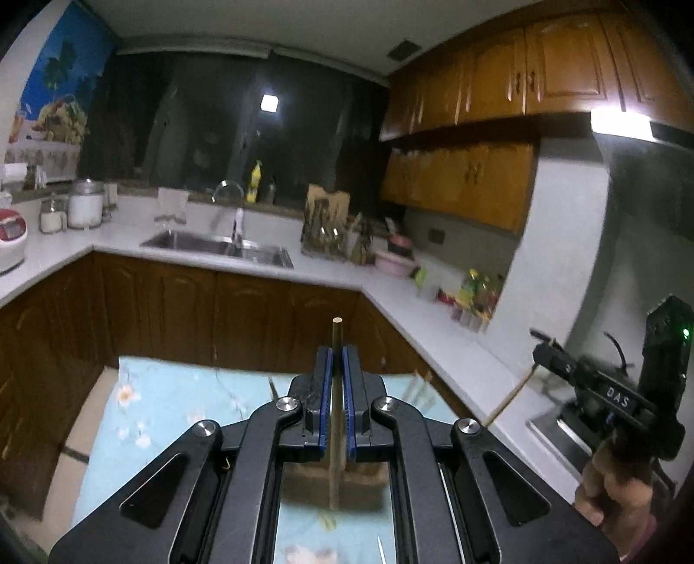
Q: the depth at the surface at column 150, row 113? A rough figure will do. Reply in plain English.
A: Somewhere near 129 centimeters.
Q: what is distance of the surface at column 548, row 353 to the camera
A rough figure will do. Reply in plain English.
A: 16 centimeters, roughly.
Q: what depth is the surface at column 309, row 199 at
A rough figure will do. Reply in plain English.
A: Close to 156 centimeters.
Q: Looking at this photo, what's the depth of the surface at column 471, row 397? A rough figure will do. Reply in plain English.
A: 59 centimeters from the camera.
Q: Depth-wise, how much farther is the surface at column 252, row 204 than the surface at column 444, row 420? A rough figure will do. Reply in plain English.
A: Roughly 102 centimeters.
